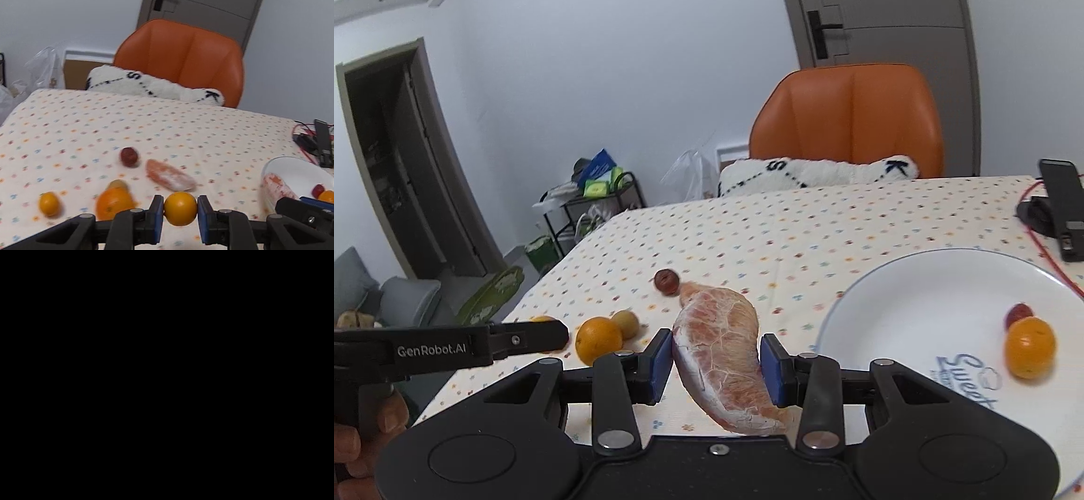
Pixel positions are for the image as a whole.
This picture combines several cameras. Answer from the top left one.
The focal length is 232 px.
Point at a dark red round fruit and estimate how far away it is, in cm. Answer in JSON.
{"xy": [129, 157], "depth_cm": 30.2}
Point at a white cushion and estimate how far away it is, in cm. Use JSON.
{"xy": [153, 87], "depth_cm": 75.1}
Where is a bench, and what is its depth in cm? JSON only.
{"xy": [66, 131], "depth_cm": 33.6}
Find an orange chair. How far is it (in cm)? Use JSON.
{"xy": [181, 60], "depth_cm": 83.2}
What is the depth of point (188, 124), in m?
0.456
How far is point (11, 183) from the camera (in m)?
0.222
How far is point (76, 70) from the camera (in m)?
1.454
